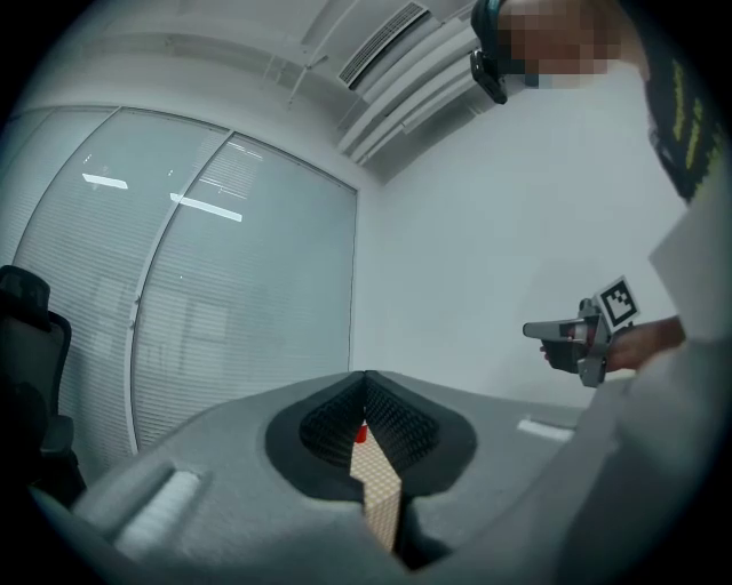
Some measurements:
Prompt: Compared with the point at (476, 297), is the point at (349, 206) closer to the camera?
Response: No

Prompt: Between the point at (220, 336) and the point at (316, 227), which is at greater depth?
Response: The point at (316, 227), it's more distant.

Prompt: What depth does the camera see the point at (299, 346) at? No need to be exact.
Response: It's roughly 33 inches from the lens.

